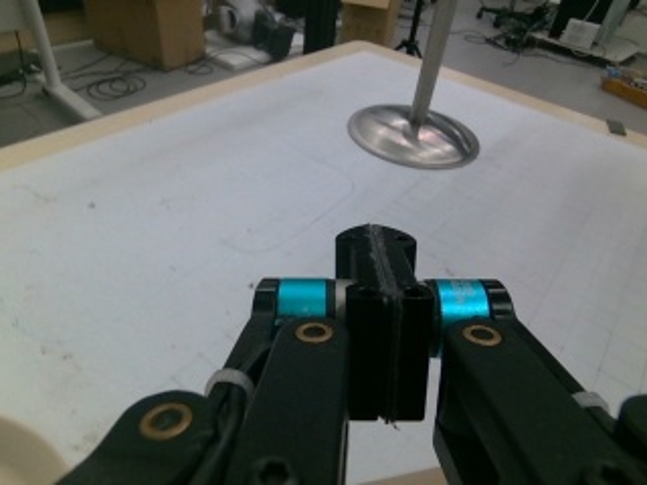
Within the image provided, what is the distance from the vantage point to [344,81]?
23.46 inches

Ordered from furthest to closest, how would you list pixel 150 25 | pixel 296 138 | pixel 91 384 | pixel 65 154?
pixel 150 25 → pixel 296 138 → pixel 65 154 → pixel 91 384

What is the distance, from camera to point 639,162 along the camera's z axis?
50.9cm

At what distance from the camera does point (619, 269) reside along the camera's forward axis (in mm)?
352

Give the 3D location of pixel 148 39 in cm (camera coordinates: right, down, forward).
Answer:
(-84.0, -97.7, 211.0)

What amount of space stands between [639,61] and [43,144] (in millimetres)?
4130

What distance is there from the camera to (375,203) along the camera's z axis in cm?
38.7

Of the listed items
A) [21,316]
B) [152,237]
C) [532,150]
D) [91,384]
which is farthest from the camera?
[532,150]

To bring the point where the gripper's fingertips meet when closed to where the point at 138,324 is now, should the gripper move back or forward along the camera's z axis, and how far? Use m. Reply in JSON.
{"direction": "forward", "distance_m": 0.154}

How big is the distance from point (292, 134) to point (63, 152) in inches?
8.53

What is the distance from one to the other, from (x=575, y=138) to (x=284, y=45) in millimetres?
2152

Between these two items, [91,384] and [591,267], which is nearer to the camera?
[91,384]

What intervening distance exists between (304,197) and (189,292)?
13.8 centimetres

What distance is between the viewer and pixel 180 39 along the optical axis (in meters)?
2.17

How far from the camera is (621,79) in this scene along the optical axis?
2.64m

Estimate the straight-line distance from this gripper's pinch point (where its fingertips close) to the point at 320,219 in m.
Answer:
0.25

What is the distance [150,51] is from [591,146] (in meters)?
2.16

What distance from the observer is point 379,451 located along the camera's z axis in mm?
223

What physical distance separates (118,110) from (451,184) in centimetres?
177.6

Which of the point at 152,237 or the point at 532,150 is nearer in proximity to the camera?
the point at 152,237

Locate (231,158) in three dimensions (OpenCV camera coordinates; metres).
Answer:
(-0.087, -0.080, 0.420)

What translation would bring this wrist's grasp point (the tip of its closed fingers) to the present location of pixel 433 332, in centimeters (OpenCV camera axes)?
(0.7, 0.8, -4.0)

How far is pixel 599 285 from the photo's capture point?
33.4 centimetres

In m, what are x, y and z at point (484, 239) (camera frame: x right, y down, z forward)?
(0.134, -0.002, 0.362)

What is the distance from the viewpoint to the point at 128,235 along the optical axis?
0.33 m

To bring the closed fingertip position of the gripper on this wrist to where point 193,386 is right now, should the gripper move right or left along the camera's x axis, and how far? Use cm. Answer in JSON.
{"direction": "left", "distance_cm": 8.2}

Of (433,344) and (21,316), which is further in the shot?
(21,316)
